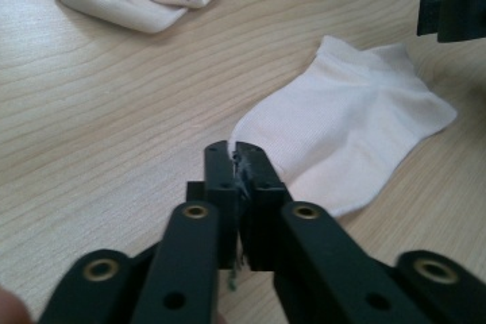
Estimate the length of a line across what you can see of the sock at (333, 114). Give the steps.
True size ≈ 7.4 cm
Endpoints: (297, 78), (391, 174)
Apparent size = √((391 − 297)² + (174 − 78)²) = 134 px
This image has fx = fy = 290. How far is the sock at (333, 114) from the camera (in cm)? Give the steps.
Distance = focal length × true size ÷ apparent size = 290 × 7.4 ÷ 134 = 16.0 cm
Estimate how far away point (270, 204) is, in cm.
7.1
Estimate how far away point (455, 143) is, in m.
0.19
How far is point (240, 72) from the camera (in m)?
0.17
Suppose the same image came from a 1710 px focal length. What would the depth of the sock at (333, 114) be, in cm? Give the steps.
Distance = focal length × true size ÷ apparent size = 1710 × 7.4 ÷ 134 = 94.4 cm
